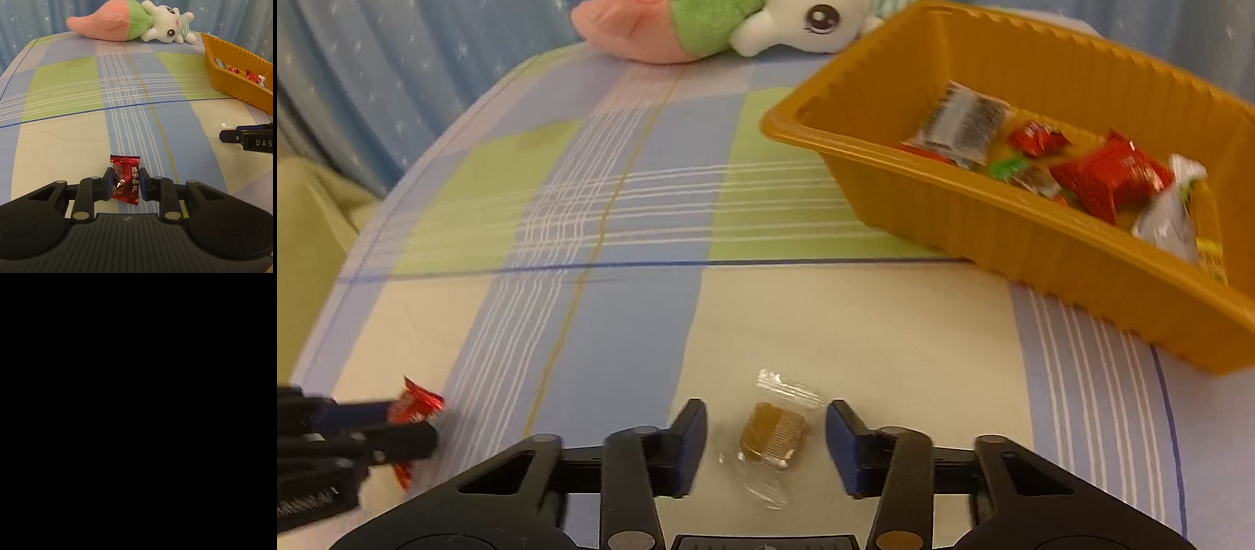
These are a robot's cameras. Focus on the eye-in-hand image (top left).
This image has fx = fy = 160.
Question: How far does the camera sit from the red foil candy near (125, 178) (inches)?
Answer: Its depth is about 6.0 inches.

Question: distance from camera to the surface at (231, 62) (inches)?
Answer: 14.2 inches or so.

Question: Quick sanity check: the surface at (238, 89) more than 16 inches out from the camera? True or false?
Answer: False.

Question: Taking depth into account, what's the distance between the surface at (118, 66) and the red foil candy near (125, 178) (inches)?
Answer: About 9.7 inches, straight-line.

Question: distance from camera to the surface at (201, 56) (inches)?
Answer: 15.0 inches from the camera.

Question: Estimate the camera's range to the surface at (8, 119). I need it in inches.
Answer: The depth is 8.5 inches.

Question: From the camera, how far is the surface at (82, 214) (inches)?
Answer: I'd estimate 2.4 inches.

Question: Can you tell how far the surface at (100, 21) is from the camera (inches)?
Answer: Approximately 11.7 inches.

